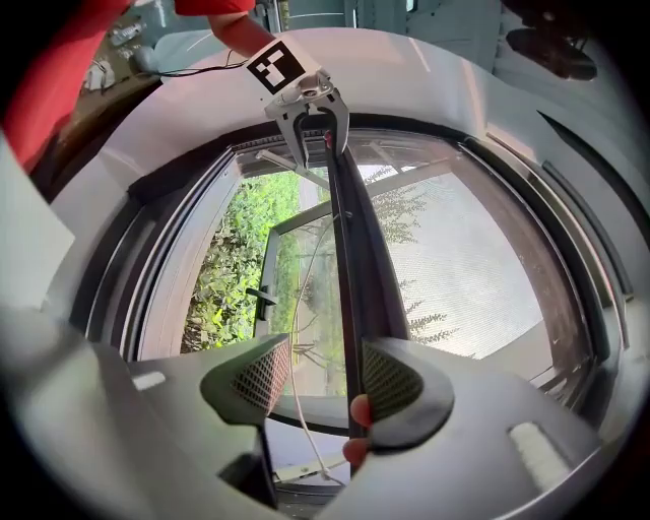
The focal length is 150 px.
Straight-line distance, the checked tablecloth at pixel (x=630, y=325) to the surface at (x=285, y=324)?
Checked tablecloth not found.

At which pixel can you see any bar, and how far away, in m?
(x=351, y=275), 0.126 m

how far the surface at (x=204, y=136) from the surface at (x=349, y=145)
~0.453 m.

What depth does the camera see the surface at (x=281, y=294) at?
~0.510 m.

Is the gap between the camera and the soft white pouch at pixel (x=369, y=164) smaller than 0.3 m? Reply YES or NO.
Not in view.

